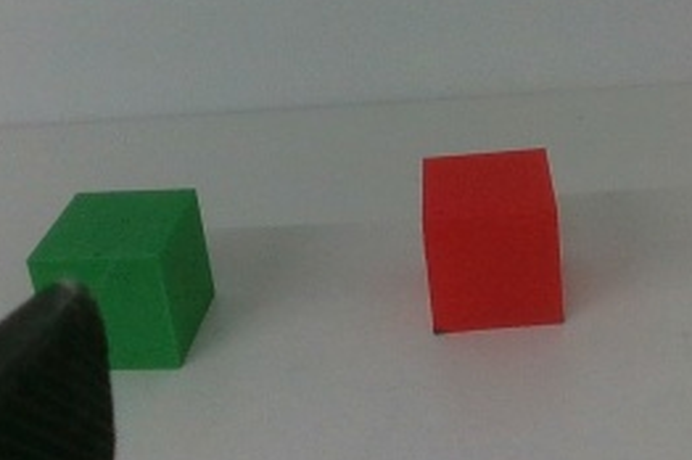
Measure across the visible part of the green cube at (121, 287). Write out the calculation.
Real size ~ 6.8 cm
Endpoints: (121, 191), (121, 368)
Size in pixels = 368 - 191 = 177 px
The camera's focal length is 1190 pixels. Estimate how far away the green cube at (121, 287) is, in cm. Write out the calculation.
Distance = focal length * real size / size in pixels = 1190 * 6.8 / 177 = 45.7 cm
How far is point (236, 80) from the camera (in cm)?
66.1
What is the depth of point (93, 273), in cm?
43.3
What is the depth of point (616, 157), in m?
0.578
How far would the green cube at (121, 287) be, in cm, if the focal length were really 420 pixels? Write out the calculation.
Distance = focal length * real size / size in pixels = 420 * 6.8 / 177 = 16.1 cm
